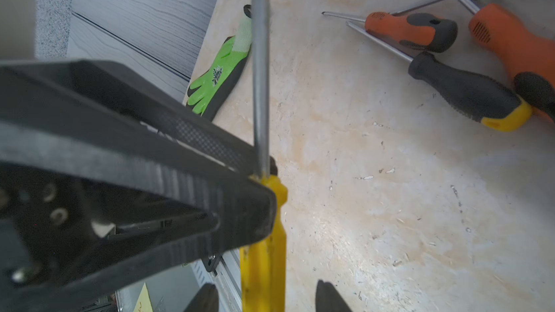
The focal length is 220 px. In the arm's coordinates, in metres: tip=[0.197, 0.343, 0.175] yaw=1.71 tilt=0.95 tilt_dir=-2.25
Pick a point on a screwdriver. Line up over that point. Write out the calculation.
Screwdriver: at (474, 94)
Spot straight below the gripper: (268, 285)
Error right in the image ≈ 0.072 m
Error up in the image ≈ 0.106 m
Image right, in the arm's axes = (cos(yaw), sin(yaw)) = (cos(1.71), sin(1.71)) = (-0.139, 0.990)
Image up, in the arm's axes = (-sin(yaw), cos(yaw)) = (-0.990, -0.139)
Move = error right · image right + error up · image up = 0.072 · (-0.139, 0.990) + 0.106 · (-0.990, -0.139) = (-0.115, 0.057) m
Goal = tip + move = (0.197, 0.343) + (-0.115, 0.057) = (0.082, 0.400) m
Length of the move = √((-0.115)² + 0.057²) = 0.128 m
Lined up to begin with (within 0.02 m)? 0.128 ≥ 0.02, so no
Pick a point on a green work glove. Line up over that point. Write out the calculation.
Green work glove: at (211, 88)
Spot straight below the gripper: (268, 285)
Error right in the image ≈ -0.278 m
Error up in the image ≈ 0.225 m
Image right, in the arm's axes = (cos(yaw), sin(yaw)) = (cos(1.71), sin(1.71)) = (-0.139, 0.990)
Image up, in the arm's axes = (-sin(yaw), cos(yaw)) = (-0.990, -0.139)
Move = error right · image right + error up · image up = -0.278 · (-0.139, 0.990) + 0.225 · (-0.990, -0.139) = (-0.184, -0.306) m
Goal = tip + move = (0.197, 0.343) + (-0.184, -0.306) = (0.013, 0.037) m
Length of the move = √((-0.184)² + (-0.306)²) = 0.357 m
Lined up to begin with (within 0.02 m)? 0.357 ≥ 0.02, so no
